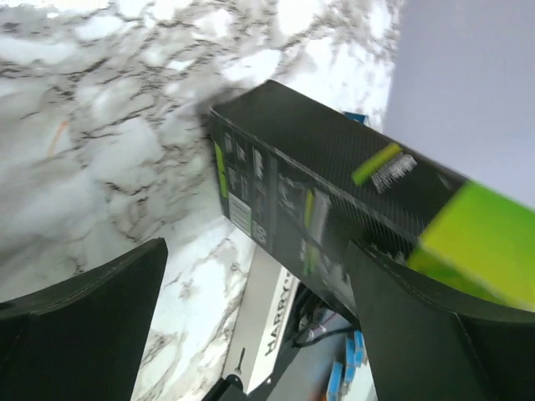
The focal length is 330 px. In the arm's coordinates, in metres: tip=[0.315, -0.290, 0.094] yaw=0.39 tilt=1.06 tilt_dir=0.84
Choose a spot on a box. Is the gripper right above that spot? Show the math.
Box: pixel (313, 181)
Where the gripper would land: (138, 203)
Offset right in the picture ≈ 0.033 m
Offset up in the picture ≈ 0.021 m
Picture right, in the arm's axes = (cos(yaw), sin(yaw)) = (cos(0.39), sin(0.39)) = (0.925, 0.380)
Picture up, in the arm's axes = (-sin(yaw), cos(yaw)) = (-0.380, 0.925)
Move = offset right × picture right + offset up × picture up = 0.033 × (0.925, 0.380) + 0.021 × (-0.380, 0.925) = (0.023, 0.032) m
Goal = tip + move = (0.315, -0.290) + (0.023, 0.032) = (0.338, -0.258) m
Length of the move = √(0.023² + 0.032²) = 0.039 m
Lined up (within 0.02 m)? 0.039 ≥ 0.02, so no
